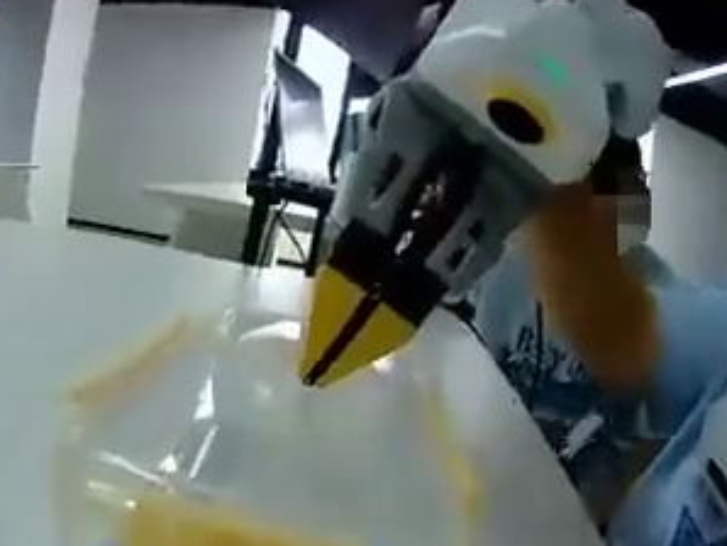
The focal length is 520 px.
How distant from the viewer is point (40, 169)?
352.6 centimetres

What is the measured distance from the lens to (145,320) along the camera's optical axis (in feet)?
1.535

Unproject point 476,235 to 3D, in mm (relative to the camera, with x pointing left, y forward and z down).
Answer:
(-49, 219, -16)

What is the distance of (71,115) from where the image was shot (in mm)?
3869

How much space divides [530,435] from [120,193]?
15.871ft

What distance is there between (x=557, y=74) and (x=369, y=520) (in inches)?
8.85

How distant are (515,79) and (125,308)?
1.476ft

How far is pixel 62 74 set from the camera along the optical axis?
3.611 meters

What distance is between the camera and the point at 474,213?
0.709ft

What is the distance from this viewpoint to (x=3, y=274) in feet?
1.630

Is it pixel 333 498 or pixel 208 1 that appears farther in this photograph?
pixel 208 1

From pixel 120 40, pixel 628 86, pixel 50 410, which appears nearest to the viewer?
pixel 628 86

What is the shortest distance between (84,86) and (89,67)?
0.485 metres

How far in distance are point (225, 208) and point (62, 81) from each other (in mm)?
2820

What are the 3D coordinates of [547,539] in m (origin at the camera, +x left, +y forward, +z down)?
(-0.122, 0.269, 0.153)

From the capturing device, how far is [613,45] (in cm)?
15.9

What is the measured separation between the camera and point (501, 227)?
0.218 meters

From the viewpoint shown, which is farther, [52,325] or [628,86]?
[52,325]

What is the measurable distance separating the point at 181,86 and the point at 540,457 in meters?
4.811

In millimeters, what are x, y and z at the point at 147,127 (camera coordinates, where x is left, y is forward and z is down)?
(1964, 4437, -1418)

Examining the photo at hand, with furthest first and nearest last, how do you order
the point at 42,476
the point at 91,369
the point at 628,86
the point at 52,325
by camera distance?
the point at 52,325, the point at 91,369, the point at 42,476, the point at 628,86

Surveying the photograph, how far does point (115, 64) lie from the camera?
14.200 feet
